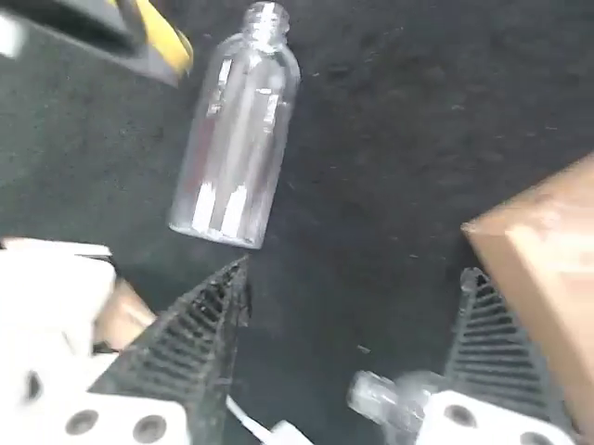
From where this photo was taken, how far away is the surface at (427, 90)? 22.1 centimetres
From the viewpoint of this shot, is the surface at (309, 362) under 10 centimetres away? no
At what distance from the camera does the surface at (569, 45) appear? 21.8 centimetres
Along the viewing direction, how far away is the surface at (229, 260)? 22.5 centimetres
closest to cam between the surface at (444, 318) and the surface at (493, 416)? the surface at (493, 416)
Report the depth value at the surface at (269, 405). 22.2 centimetres
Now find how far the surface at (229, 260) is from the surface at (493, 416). 16.6 centimetres
